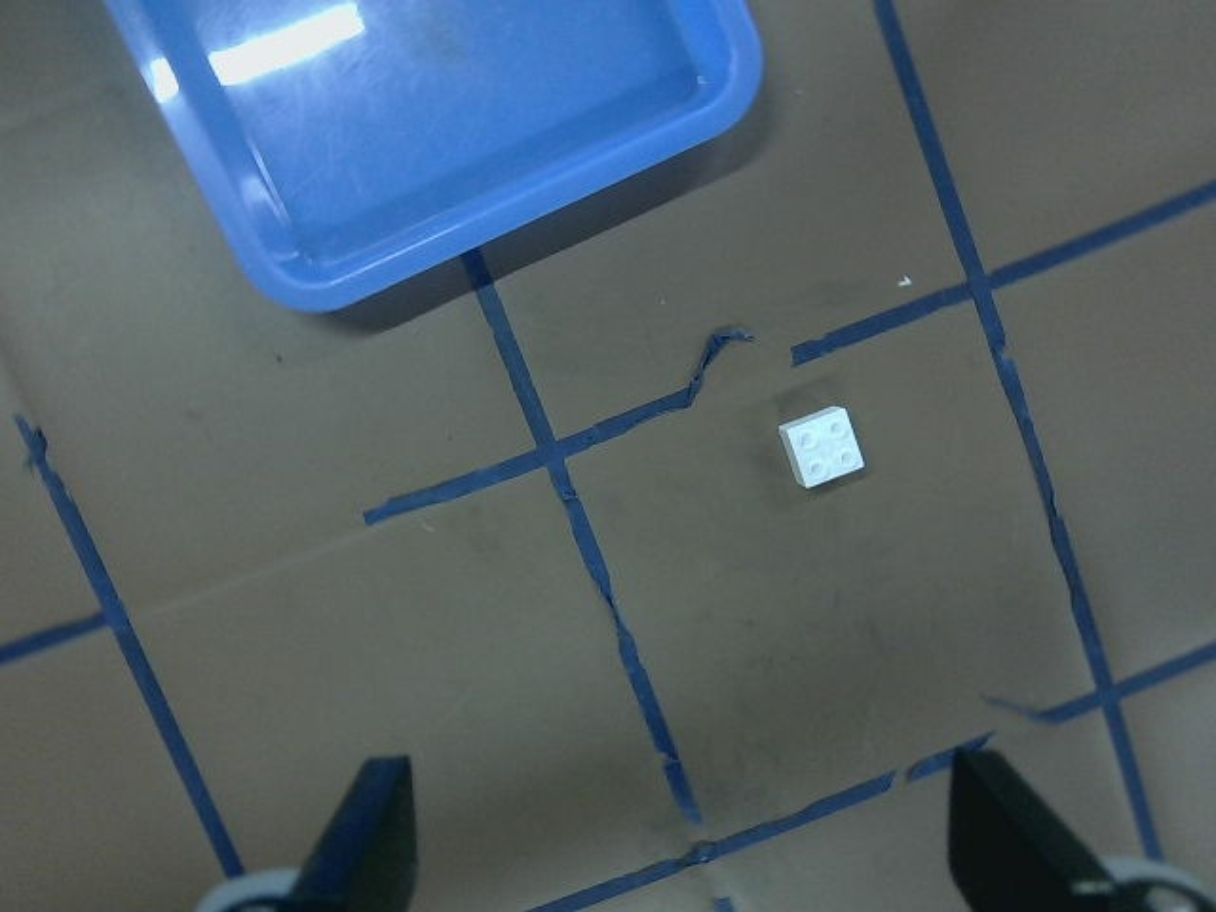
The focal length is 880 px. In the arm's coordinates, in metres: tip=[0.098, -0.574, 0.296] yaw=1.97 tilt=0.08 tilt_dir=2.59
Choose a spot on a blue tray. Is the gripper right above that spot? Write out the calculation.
Blue tray: pixel (365, 141)
Where the gripper would land: (600, 529)
Error right in the picture ≈ -0.111 m
Error up in the picture ≈ 0.198 m
Picture right, in the arm's axes = (cos(yaw), sin(yaw)) = (cos(1.97), sin(1.97)) = (-0.389, 0.921)
Picture up, in the arm's axes = (-sin(yaw), cos(yaw)) = (-0.921, -0.389)
Move = error right * picture right + error up * picture up = -0.111 * (-0.389, 0.921) + 0.198 * (-0.921, -0.389) = (-0.139, -0.179) m
New position = tip + move = (0.098, -0.574) + (-0.139, -0.179) = (-0.041, -0.753) m
Distance to move = sqrt((-0.139)^2 + (-0.179)^2) = 0.227 m
Lined up (within 0.02 m)? 0.227 >= 0.02, so no
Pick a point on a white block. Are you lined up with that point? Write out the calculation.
White block: pixel (821, 441)
Where the gripper would land: (600, 529)
Error right in the picture ≈ 0.111 m
Error up in the picture ≈ 0.044 m
Picture right, in the arm's axes = (cos(yaw), sin(yaw)) = (cos(1.97), sin(1.97)) = (-0.389, 0.921)
Picture up, in the arm's axes = (-sin(yaw), cos(yaw)) = (-0.921, -0.389)
Move = error right * picture right + error up * picture up = 0.111 * (-0.389, 0.921) + 0.044 * (-0.921, -0.389) = (-0.084, 0.085) m
New position = tip + move = (0.098, -0.574) + (-0.084, 0.085) = (0.014, -0.489) m
Distance to move = sqrt((-0.084)^2 + 0.085^2) = 0.120 m
Lined up (within 0.02 m)? 0.120 >= 0.02, so no
